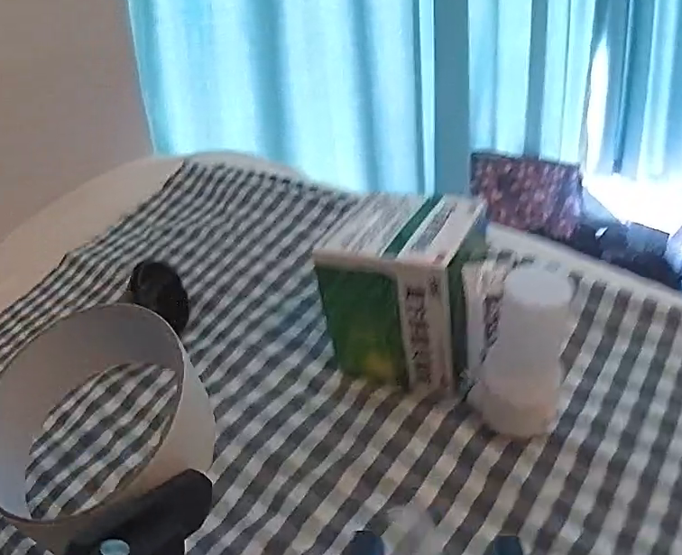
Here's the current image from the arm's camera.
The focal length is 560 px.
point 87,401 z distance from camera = 35.2 cm.
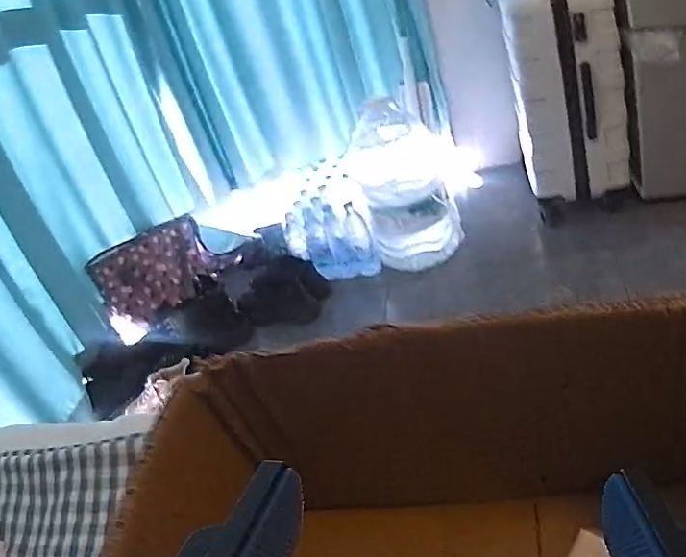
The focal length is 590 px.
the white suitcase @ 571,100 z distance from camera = 133.1 cm.
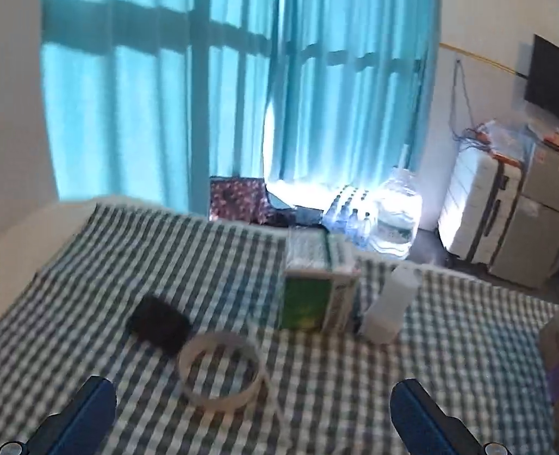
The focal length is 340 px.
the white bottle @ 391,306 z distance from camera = 33.2 cm.
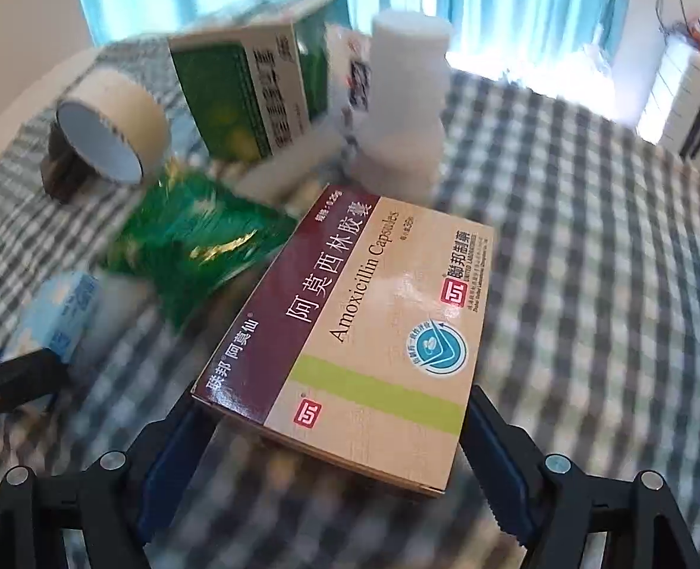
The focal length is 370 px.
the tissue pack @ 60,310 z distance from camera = 11.5 cm.
